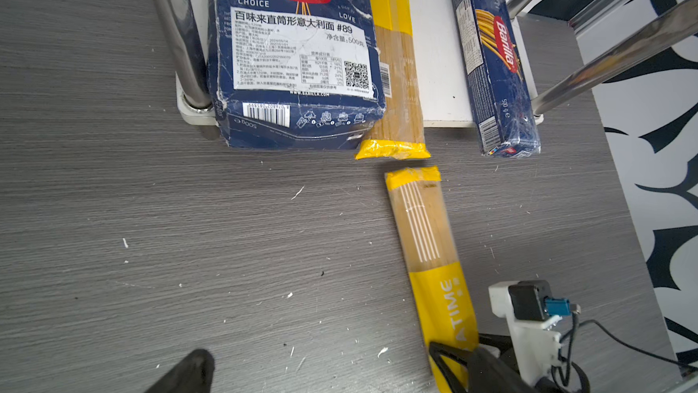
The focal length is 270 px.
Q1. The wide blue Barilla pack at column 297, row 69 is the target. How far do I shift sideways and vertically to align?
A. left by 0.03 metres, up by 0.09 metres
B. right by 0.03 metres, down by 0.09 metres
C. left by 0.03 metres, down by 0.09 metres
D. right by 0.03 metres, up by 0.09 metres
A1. A.

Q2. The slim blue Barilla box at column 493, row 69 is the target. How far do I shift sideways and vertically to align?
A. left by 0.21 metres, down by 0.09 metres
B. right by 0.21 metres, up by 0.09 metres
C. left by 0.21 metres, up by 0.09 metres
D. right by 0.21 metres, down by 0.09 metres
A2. B.

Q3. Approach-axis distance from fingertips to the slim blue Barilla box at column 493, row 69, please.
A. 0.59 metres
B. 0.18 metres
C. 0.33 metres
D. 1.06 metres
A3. C.

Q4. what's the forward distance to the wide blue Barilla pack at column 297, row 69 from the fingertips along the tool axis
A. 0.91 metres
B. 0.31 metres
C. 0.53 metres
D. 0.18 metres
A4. D.

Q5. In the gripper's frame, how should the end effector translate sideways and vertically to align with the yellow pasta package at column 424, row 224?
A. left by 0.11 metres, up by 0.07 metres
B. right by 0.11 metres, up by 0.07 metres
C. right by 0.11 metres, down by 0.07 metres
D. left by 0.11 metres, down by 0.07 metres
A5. C.

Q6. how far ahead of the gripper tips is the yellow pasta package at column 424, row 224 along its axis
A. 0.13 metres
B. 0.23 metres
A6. B.

